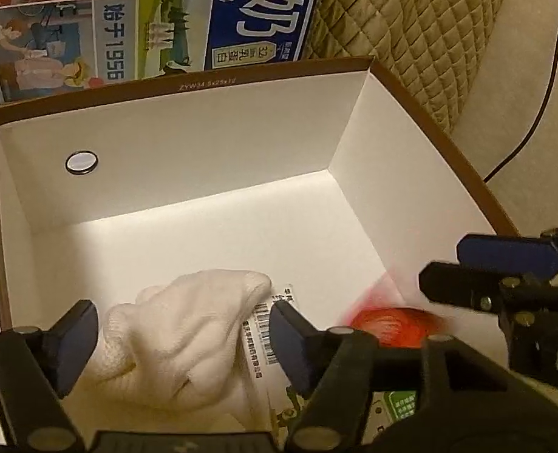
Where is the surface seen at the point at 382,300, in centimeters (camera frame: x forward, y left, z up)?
(32.1, -7.6, -5.3)

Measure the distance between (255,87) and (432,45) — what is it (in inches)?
16.41

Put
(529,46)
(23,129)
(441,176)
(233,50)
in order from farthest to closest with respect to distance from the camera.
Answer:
1. (529,46)
2. (233,50)
3. (441,176)
4. (23,129)

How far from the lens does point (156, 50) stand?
1.124ft

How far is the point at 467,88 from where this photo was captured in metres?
0.69

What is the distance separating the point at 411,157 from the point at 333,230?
89mm

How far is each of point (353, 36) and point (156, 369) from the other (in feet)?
1.36

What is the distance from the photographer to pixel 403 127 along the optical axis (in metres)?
0.29

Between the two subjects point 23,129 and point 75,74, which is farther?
point 75,74

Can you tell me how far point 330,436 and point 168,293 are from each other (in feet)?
0.57

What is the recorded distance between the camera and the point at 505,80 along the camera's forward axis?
0.65 metres

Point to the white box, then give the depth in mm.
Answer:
(172, 192), 311 mm

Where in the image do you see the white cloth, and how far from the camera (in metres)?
[190,350], 0.213 metres

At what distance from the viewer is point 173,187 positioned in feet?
1.00

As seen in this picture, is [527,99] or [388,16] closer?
[388,16]

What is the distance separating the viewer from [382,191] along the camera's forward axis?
32.4cm

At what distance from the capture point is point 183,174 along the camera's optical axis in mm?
301

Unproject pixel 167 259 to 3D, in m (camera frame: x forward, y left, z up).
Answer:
(0.299, 0.074, -0.023)

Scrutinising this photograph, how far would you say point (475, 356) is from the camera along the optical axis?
0.296 ft
